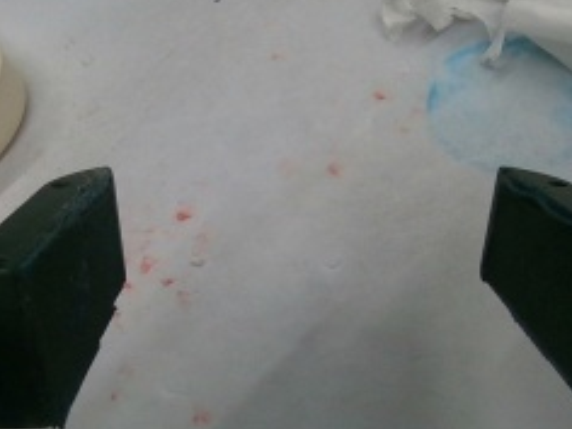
What's the distance between pixel (476, 306) and pixel (551, 73)? Give it in millimeters.
About 75 mm.
depth from camera for pixel (182, 25)
Give it in millimeters.
About 203 mm.
what depth is pixel (313, 386) at
Give it in millimeters.
About 122 mm.
In this image, is pixel (476, 306) over 200 mm away from the camera? (yes/no)
No.
What is the distance between the camera and pixel (316, 246)? Give it in millimeters.
About 141 mm.
Now determine: pixel (551, 73) or pixel (534, 391), which is farther from the camera?
Pixel (551, 73).
Camera-to-pixel (481, 284) range? Give it in millimeters.
About 126 mm.
